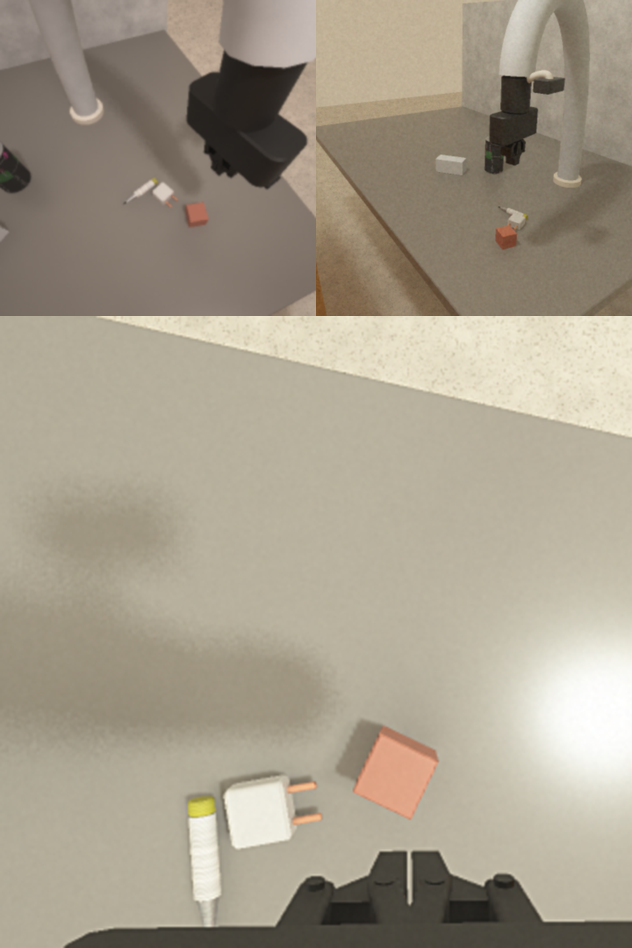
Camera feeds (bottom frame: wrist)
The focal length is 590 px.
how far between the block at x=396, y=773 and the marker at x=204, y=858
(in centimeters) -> 13 cm
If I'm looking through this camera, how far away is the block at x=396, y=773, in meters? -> 0.32 m
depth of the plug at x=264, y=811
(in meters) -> 0.35 m
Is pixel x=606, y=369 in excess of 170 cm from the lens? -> No
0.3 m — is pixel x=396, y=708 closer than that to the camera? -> No
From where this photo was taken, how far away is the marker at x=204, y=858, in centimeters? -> 36 cm
